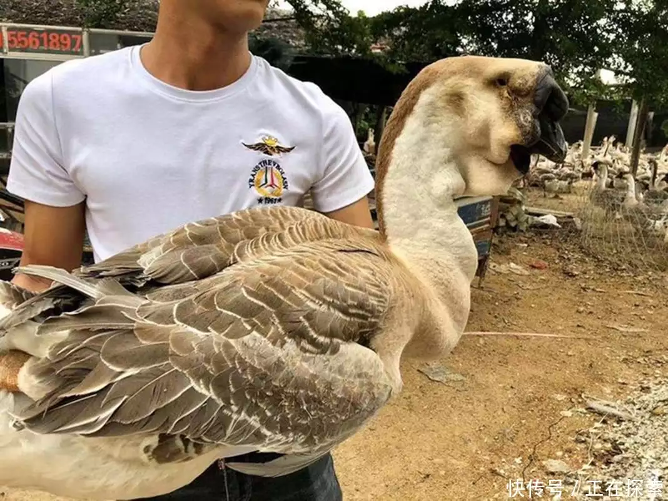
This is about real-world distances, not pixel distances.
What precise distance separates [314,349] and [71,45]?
659 cm

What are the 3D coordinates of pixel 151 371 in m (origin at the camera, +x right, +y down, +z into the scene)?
(-0.32, 0.21, 1.09)

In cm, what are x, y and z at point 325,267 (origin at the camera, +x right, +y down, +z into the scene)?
(-2, 3, 127)

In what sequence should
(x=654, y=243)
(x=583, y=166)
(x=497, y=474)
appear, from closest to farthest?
(x=497, y=474)
(x=654, y=243)
(x=583, y=166)

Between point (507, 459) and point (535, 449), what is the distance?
0.80 ft

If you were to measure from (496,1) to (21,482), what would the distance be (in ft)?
28.8

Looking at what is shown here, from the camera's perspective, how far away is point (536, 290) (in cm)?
761

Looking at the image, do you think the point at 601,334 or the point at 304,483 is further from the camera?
the point at 601,334

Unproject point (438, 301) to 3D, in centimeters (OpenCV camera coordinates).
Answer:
(23, 11, 137)

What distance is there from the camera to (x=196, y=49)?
1.42m

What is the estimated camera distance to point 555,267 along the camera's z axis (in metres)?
8.49

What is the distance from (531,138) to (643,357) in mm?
5299

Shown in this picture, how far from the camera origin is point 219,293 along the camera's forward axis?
1.18 meters

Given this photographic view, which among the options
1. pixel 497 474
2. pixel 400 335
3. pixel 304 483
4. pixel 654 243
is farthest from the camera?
pixel 654 243

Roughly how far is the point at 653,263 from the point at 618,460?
5.16 metres

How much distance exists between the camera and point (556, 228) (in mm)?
10164

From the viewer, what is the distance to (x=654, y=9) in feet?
27.3

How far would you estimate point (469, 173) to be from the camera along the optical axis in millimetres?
1402

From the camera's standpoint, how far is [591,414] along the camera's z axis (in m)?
4.72

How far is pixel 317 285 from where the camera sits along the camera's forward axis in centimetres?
124

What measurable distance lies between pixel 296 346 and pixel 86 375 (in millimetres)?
374

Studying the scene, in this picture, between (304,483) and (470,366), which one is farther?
(470,366)

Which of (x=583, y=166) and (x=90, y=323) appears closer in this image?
(x=90, y=323)
